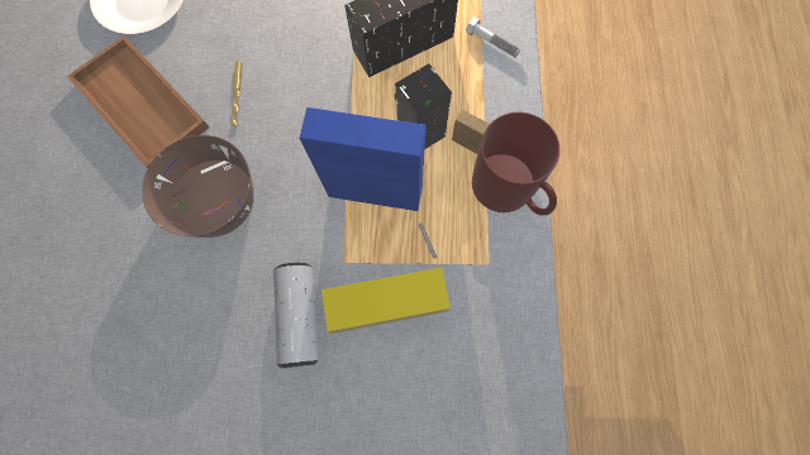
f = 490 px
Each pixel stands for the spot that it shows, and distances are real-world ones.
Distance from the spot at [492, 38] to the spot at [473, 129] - 0.195 m
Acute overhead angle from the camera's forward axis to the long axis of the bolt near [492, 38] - 50°
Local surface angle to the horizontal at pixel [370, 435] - 0°
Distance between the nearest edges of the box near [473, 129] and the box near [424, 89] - 0.011 m
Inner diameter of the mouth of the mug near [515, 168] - 0.095 m
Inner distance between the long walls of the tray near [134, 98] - 0.096 m
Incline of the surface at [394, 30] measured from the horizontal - 90°
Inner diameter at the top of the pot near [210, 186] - 0.146 m
